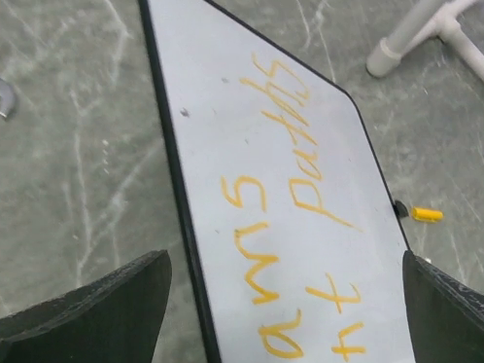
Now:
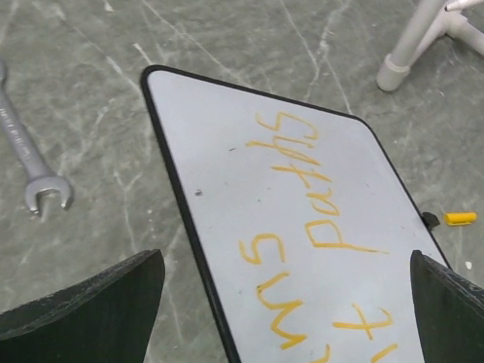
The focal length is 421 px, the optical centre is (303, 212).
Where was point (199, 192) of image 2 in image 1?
[186, 112]
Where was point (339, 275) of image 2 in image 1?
[315, 240]
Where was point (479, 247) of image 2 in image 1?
[440, 247]
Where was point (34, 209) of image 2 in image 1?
out of view
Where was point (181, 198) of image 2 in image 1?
[165, 113]
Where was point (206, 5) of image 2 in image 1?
out of view
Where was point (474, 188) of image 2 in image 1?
[443, 189]
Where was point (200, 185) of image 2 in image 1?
[188, 106]
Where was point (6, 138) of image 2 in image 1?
out of view
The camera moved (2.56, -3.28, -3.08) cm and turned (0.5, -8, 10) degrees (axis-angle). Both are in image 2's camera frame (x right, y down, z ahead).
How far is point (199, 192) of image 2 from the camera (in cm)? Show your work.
Same point in image 1: (186, 112)
Lens distortion: small
Without the rotation = (186, 112) rotated by (-0.5, 8, -10) degrees = (233, 135)
Disparity in y = 135 − 192 = -57 px
Pixels from centre = 135 − 212 = -77 px
Depth = (focal length × move down − pixels from centre × move ahead) ÷ disparity = (421 × (-3.28) − (-77) × (-3.08)) ÷ (-57) = (-1380.88 − 237.16) ÷ (-57) = -1618.04 ÷ (-57) = 28.4 cm
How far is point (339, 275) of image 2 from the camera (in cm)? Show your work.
Same point in image 1: (315, 240)
Lens distortion: small
Without the rotation = (315, 240) rotated by (-0.5, 8, -10) degrees = (379, 236)
Disparity in x = 379 − 339 = 40 px
Pixels from centre = 379 − 303 = 76 px
Depth = (focal length × move right − pixels from centre × move ahead) ÷ disparity = (421 × 2.56 − 76 × (-3.08)) ÷ 40 = (1077.76 − (-234.08)) ÷ 40 = 1311.84 ÷ 40 = 32.8 cm
